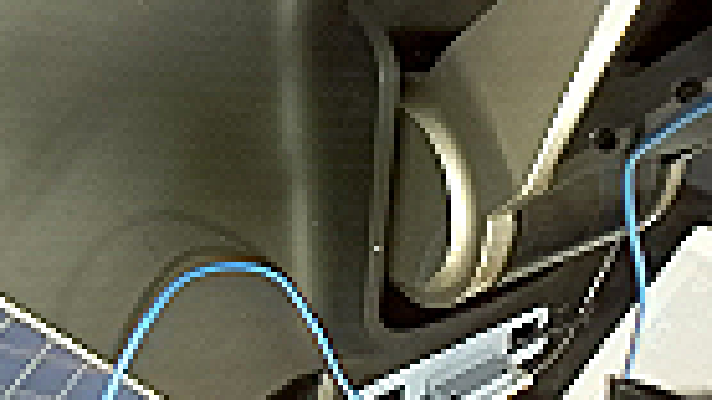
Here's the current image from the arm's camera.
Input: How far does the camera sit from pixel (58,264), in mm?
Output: 204 millimetres.
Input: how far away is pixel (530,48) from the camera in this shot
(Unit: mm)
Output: 175 millimetres.
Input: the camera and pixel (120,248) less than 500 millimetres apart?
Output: Yes.
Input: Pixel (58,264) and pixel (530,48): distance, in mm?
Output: 216 millimetres.
